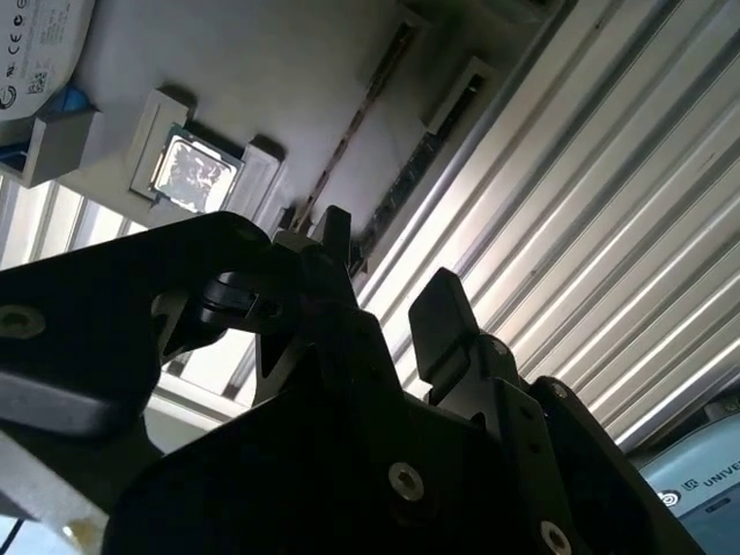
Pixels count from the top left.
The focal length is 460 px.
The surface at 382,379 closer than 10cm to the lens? Yes
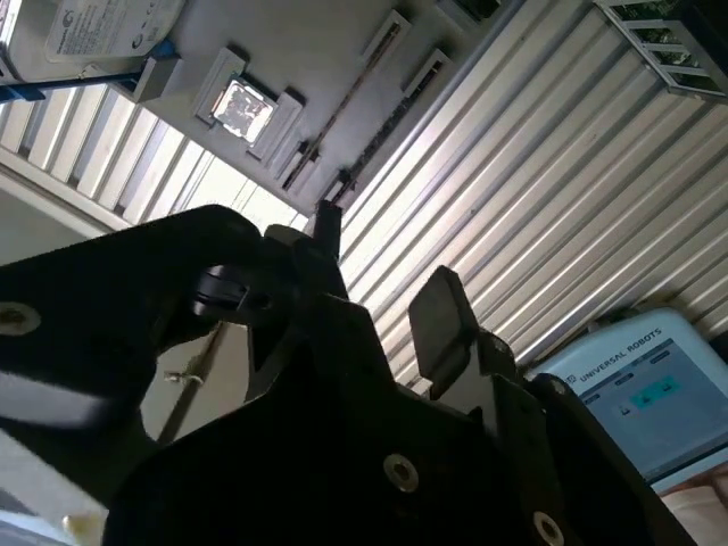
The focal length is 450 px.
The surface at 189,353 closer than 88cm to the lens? Yes
